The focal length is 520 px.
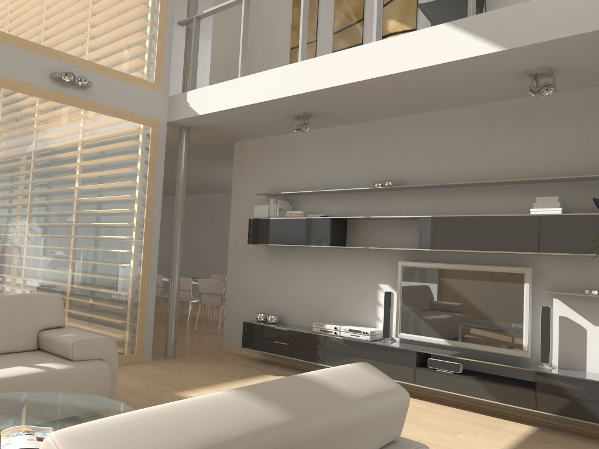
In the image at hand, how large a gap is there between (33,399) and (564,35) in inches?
151

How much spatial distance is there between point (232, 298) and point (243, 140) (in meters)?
2.03

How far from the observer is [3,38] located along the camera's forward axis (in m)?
4.61

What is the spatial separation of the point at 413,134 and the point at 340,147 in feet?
2.92

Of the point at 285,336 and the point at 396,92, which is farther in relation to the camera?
the point at 285,336

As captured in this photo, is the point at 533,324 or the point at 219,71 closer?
the point at 533,324

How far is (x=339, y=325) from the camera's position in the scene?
525 cm

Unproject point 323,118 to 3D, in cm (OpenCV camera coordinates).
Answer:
(25, -111, 548)

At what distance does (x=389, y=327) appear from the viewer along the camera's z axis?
4981mm

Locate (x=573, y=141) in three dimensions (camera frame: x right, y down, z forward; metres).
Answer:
(2.22, -0.67, 4.20)

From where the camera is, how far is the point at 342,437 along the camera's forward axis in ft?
5.16

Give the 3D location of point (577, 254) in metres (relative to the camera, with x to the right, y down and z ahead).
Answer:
(2.06, 0.22, 3.85)

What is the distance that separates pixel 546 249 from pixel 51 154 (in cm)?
445

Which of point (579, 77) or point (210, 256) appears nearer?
point (579, 77)

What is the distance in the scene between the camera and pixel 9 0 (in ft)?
15.3

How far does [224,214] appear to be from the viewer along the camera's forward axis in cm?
1251

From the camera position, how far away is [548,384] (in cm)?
390

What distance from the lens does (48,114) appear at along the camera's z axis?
491 cm

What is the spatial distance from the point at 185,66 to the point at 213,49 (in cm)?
128

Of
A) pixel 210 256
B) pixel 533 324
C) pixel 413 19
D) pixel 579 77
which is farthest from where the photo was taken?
pixel 210 256

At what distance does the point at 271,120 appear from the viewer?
563 centimetres

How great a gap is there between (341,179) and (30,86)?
317cm

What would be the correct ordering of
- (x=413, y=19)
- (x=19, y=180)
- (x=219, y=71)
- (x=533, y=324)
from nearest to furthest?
(x=533, y=324), (x=19, y=180), (x=413, y=19), (x=219, y=71)
